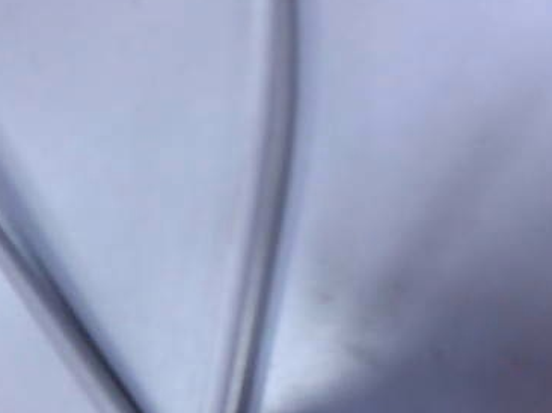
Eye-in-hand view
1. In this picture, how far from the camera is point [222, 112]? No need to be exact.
about 9 cm
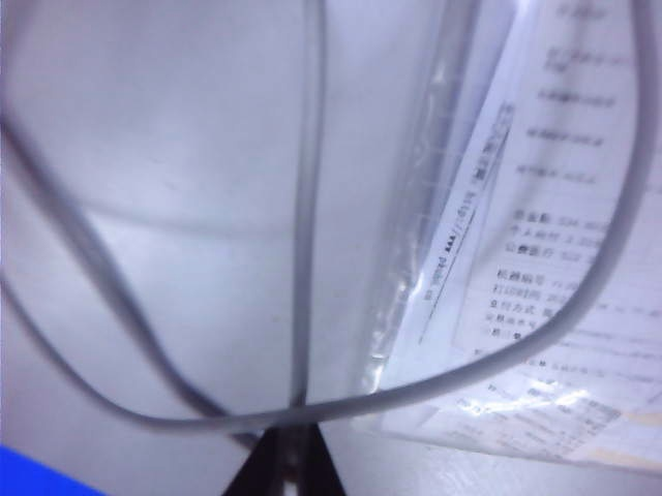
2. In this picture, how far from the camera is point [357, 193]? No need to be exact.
about 15 cm
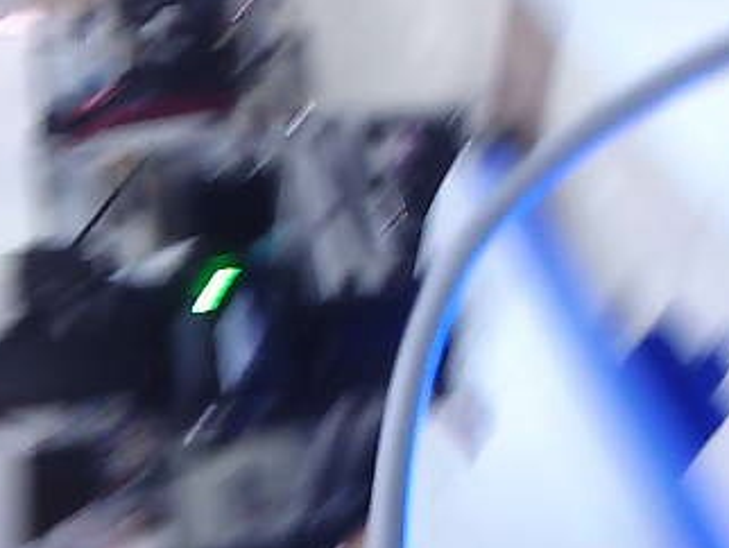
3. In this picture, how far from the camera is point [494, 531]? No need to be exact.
about 46 cm
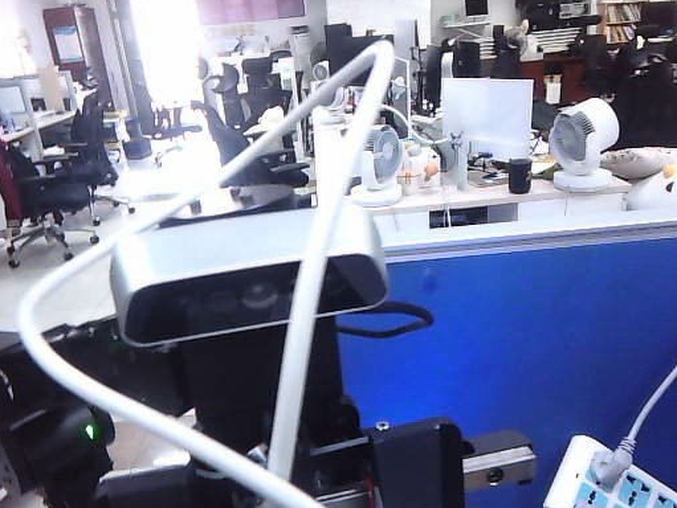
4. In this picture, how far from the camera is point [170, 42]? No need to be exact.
about 514 cm
